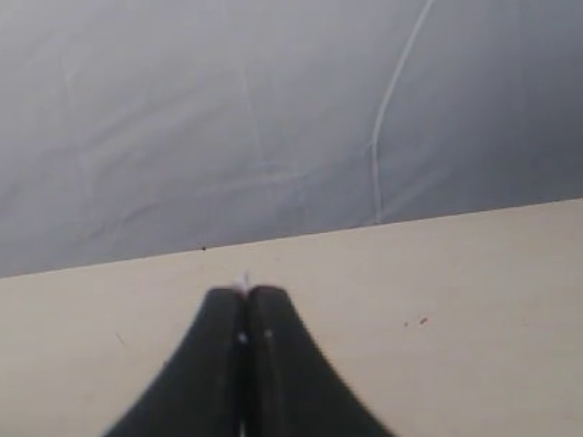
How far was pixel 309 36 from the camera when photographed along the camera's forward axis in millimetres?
804

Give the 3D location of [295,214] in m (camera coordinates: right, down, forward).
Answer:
(0.004, -0.005, 0.883)

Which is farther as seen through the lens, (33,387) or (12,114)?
(12,114)

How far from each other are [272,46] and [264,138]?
0.111 m

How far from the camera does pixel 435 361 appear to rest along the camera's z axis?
517 mm

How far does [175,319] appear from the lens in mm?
605

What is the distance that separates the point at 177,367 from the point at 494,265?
0.579 m

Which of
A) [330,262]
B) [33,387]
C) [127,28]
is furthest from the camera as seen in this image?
[127,28]

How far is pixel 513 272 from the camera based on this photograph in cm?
62.3

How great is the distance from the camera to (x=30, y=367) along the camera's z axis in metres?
0.563

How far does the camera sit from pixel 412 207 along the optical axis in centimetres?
88.2

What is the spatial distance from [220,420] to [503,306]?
524 mm

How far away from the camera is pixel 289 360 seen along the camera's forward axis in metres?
0.093

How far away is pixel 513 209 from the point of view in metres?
0.739

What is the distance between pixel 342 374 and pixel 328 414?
44.2cm

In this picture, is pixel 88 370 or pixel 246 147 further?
pixel 246 147

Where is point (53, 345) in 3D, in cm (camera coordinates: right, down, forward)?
(-19.6, 10.4, 58.9)

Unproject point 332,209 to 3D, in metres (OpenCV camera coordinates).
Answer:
(0.050, -0.012, 0.881)

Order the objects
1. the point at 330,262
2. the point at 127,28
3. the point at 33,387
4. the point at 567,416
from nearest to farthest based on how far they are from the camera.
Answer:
the point at 567,416, the point at 33,387, the point at 330,262, the point at 127,28

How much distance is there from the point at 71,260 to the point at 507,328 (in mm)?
559

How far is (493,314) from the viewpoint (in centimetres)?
56.5

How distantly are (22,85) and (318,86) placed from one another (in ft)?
1.139
